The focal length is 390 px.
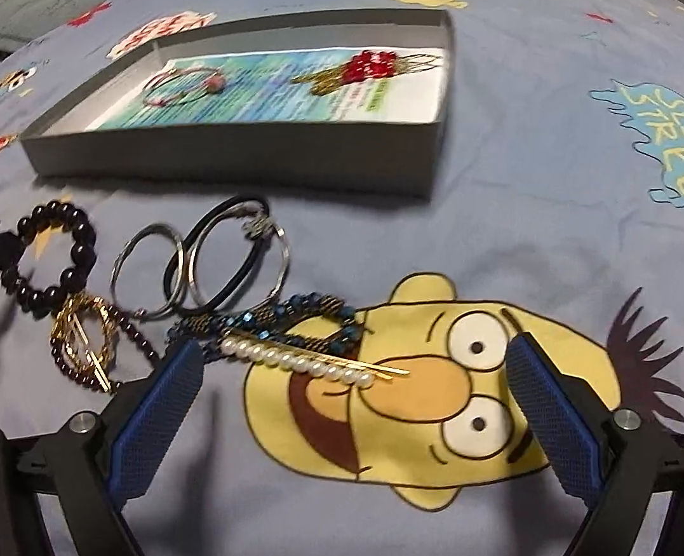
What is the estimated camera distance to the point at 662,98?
207 millimetres

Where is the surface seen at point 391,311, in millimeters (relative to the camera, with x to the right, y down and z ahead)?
(18, 13, 143)

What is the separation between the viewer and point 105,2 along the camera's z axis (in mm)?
637

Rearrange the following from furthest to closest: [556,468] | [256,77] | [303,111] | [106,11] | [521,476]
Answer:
1. [106,11]
2. [256,77]
3. [303,111]
4. [521,476]
5. [556,468]

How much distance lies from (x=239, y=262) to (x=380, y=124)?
8.0cm

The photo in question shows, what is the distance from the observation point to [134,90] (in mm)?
302

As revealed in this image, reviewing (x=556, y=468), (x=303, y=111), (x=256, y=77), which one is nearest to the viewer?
(x=556, y=468)

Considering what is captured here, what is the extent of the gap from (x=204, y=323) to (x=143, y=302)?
0.036 meters

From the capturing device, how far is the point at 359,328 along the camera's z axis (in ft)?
0.469

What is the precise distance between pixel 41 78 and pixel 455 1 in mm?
590

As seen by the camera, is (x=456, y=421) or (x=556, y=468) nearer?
(x=556, y=468)

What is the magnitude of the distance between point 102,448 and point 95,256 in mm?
146

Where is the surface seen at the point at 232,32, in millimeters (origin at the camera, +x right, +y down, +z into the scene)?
(-102, -220, 294)

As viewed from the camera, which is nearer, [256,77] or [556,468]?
[556,468]

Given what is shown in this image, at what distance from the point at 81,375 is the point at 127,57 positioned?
30.5 centimetres

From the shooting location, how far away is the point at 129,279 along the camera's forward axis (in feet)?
0.550

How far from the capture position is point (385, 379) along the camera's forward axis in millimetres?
131

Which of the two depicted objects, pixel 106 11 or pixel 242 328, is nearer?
pixel 242 328

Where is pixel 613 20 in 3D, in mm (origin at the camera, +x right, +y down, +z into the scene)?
(360, -325, 334)

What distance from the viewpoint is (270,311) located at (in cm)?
14.9

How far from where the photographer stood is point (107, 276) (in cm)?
17.1

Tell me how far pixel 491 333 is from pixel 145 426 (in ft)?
0.369

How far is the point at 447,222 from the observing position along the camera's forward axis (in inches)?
6.08
